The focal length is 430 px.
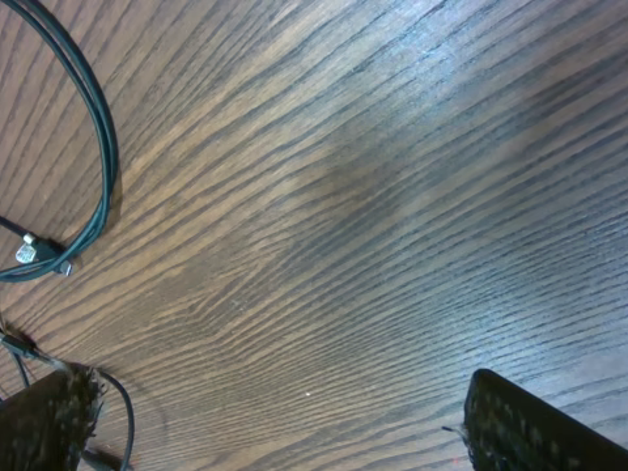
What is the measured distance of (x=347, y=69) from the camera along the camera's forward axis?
0.480ft

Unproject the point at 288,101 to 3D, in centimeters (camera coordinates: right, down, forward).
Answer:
(-1.0, -5.0, 15.8)

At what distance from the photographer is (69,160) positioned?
0.208m

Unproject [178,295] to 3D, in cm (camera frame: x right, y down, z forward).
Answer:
(-7.1, 3.1, 21.8)

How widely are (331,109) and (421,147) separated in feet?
0.113

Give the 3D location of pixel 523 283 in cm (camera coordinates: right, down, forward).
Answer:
(7.4, 1.7, 15.5)

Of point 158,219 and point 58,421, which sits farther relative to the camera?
point 158,219

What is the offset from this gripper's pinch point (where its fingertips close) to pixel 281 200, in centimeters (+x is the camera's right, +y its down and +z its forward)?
(-0.7, -4.9, 8.0)

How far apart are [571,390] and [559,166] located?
0.087 meters

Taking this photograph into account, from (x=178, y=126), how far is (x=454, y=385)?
0.160 meters

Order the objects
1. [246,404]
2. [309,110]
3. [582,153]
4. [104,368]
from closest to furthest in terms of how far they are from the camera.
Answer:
[582,153] < [309,110] < [246,404] < [104,368]

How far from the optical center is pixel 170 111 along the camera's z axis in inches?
6.95

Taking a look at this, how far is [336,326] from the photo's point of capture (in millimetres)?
191

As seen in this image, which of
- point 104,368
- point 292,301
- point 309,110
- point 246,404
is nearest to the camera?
point 309,110

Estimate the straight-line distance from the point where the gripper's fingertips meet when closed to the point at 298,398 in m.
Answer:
0.132

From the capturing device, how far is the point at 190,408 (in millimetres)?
253

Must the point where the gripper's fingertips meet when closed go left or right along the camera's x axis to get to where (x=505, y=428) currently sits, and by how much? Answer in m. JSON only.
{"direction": "right", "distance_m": 0.042}

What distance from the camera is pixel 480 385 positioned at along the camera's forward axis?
9.2 centimetres

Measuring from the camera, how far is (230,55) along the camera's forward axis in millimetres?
158

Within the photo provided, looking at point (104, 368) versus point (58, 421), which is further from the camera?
point (104, 368)

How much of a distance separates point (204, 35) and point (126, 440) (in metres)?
0.280

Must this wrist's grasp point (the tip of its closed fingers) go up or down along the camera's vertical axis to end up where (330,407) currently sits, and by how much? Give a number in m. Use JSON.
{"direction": "down", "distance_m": 0.051}

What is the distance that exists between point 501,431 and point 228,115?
139 mm

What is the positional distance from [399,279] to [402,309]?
0.046 feet

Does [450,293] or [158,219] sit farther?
[158,219]

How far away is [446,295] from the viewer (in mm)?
167

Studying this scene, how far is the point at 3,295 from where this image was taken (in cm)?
28.0
